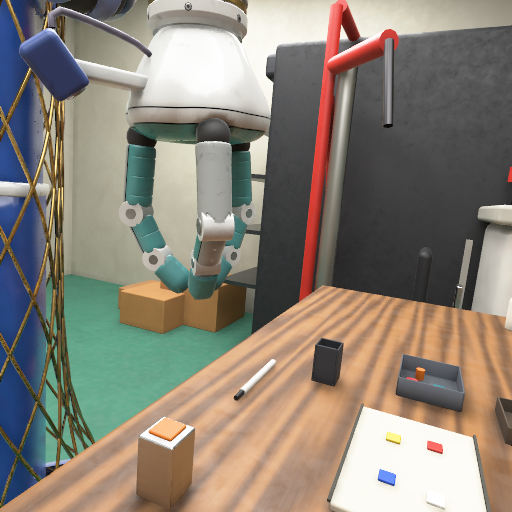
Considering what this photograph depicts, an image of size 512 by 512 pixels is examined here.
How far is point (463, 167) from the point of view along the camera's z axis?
2236mm

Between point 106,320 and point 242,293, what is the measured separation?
128.2 centimetres

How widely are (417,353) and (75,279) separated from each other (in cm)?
471.1

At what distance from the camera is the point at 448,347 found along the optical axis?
1089 mm

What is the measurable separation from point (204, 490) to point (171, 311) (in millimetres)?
2975

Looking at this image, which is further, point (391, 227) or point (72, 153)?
point (72, 153)

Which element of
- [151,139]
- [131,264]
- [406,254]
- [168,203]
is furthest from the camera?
[131,264]

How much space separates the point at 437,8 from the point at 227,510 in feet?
12.598

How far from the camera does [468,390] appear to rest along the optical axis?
83.5 cm

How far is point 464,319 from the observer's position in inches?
54.77

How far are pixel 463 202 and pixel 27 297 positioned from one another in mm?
2224

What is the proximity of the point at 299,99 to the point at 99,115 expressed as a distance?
308.9 cm

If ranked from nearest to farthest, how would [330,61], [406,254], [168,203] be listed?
[330,61]
[406,254]
[168,203]

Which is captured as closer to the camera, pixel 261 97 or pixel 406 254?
pixel 261 97

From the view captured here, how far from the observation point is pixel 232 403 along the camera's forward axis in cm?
70.1

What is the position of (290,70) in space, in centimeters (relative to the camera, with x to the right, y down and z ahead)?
(22.8, -122.6, 258.2)

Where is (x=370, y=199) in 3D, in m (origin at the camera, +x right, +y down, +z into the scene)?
(0.721, -0.356, 2.462)

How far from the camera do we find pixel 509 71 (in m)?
2.101

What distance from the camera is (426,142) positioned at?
2.299 m

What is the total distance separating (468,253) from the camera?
78.97 inches

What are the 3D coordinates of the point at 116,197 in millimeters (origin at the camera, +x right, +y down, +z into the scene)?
(-1682, -705, 4711)

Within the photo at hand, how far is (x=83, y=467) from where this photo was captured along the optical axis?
1.684 ft
